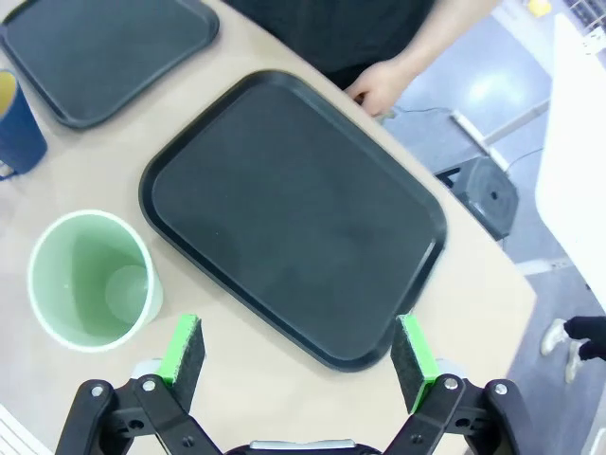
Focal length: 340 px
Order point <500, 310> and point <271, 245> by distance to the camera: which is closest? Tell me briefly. Of point <500, 310> and point <271, 245>, the camera is closer to point <271, 245>.
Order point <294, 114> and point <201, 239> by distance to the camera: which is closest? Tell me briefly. Of point <294, 114> and point <201, 239>, the camera is closer to point <201, 239>.
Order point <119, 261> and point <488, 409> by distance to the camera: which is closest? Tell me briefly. Of point <119, 261> and point <488, 409>, the camera is closer to point <488, 409>.
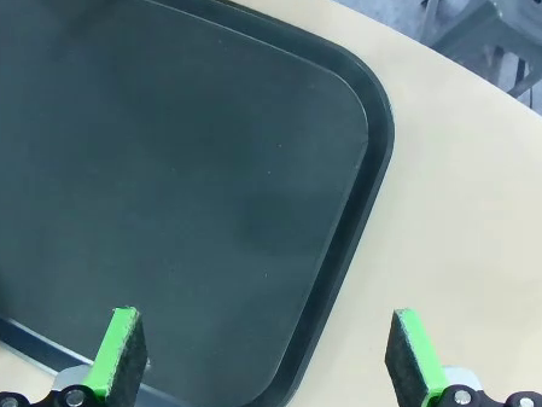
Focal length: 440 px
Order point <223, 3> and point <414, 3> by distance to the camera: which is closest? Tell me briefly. Of point <223, 3> and point <414, 3>, the camera is closer to point <223, 3>.
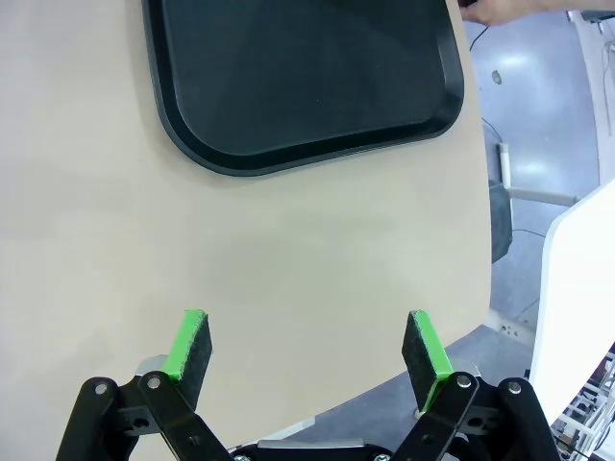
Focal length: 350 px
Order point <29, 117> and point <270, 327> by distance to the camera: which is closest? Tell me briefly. Of point <29, 117> and point <270, 327>, the camera is closer to point <29, 117>.
